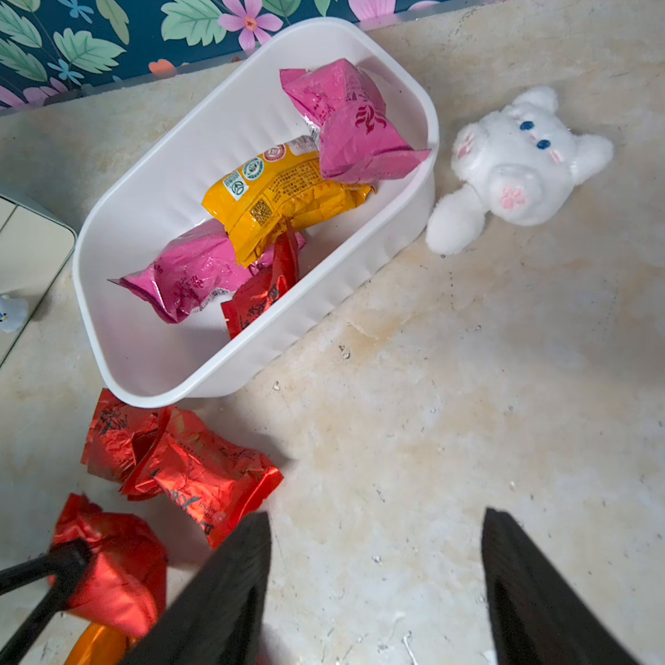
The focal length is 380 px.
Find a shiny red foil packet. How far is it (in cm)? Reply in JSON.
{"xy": [117, 597], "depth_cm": 20.1}
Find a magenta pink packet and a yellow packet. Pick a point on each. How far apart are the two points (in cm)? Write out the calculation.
Magenta pink packet: at (193, 271), depth ≈ 26.5 cm
Yellow packet: at (276, 190), depth ≈ 23.6 cm
Offset across the image ≈ 7.7 cm
Depth offset = 26.5 - 23.6 = 2.9 cm
Distance = √(offset across the image² + depth offset²) = √(7.7² + 2.9²) = 8.2 cm
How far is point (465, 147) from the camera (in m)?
0.227
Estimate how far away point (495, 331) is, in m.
0.232
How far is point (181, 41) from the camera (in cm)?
40.0
